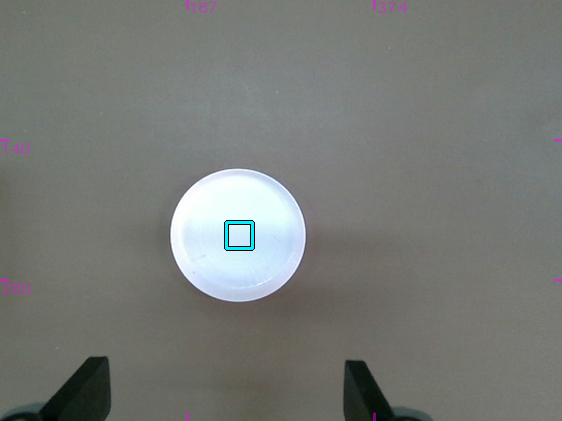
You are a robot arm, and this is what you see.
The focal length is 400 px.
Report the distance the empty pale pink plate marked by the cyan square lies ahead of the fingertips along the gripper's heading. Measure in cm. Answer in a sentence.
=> The forward distance from the fingertips along the tool axis to the empty pale pink plate marked by the cyan square is 39.4 cm.
